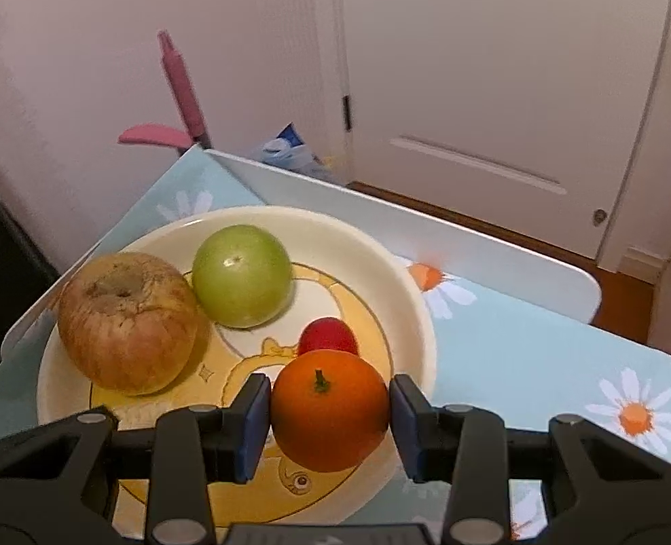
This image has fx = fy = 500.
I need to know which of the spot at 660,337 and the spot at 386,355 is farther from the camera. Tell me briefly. The spot at 660,337 is deeper.
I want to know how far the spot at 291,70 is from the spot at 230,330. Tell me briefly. 104.0 centimetres or so.
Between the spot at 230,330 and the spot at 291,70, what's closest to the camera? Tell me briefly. Looks like the spot at 230,330.
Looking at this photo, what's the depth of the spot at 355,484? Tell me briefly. The spot at 355,484 sits about 18.9 centimetres away.
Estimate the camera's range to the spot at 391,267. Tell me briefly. Maybe 26.0 centimetres.
